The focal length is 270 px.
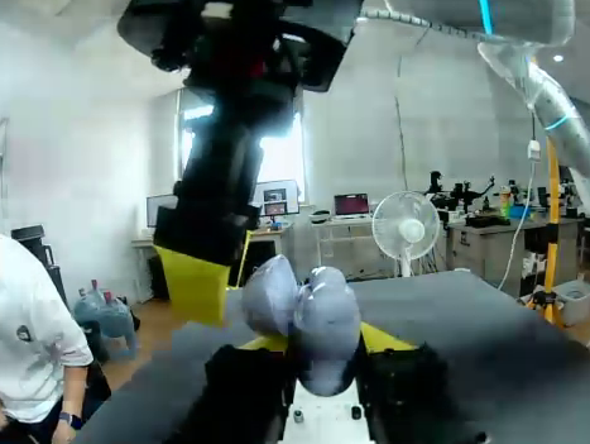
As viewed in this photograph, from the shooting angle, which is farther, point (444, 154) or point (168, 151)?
point (168, 151)

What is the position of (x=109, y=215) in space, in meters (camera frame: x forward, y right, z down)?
(2.222, -1.897, -0.068)

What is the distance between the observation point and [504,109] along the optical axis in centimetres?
229.6

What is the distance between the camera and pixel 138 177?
105.24 inches

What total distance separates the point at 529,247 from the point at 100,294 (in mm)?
3141

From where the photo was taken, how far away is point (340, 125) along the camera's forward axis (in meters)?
2.727

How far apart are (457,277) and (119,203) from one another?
2935 millimetres

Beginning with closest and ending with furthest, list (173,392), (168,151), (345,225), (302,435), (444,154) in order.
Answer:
(302,435) < (173,392) < (345,225) < (444,154) < (168,151)

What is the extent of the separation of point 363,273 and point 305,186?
1111mm

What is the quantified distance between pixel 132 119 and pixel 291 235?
231.6 centimetres

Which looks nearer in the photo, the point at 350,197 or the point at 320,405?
the point at 320,405

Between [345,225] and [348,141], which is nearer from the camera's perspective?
[345,225]

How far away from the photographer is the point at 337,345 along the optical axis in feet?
0.260

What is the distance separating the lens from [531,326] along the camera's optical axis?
0.913ft

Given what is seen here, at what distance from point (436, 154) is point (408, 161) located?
34.3cm

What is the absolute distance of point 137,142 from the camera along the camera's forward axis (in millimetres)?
2631

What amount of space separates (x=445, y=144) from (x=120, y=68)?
3.713 metres

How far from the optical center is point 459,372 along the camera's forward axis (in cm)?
24.8

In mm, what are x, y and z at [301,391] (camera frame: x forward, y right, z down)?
(271, 2, 201)

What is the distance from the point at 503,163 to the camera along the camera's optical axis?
7.787 ft

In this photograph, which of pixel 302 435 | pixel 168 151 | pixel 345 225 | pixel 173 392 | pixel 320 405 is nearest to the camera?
pixel 302 435

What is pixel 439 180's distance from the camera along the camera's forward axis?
1.834m

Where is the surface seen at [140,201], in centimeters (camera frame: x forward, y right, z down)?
(272.2, -180.3, -23.5)
